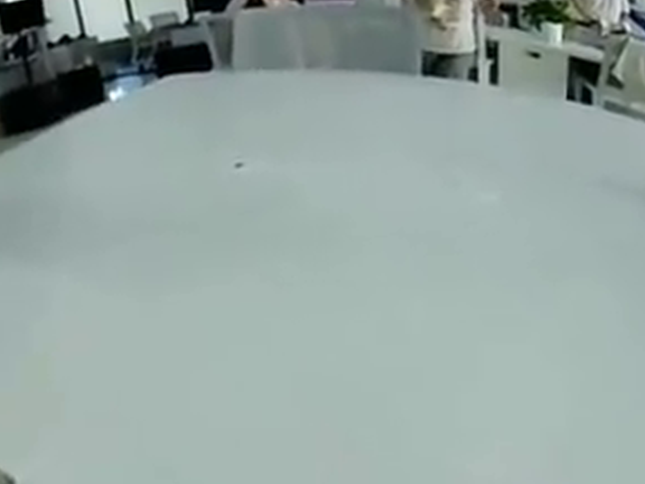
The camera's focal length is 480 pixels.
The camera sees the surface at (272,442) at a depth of 0.196 m.
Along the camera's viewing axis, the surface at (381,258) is 0.332 m out.
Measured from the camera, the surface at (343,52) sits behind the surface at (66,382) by 0.833 m.
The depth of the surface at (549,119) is 0.733 m.
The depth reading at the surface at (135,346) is 0.252 m.
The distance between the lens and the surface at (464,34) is 2.153 m.
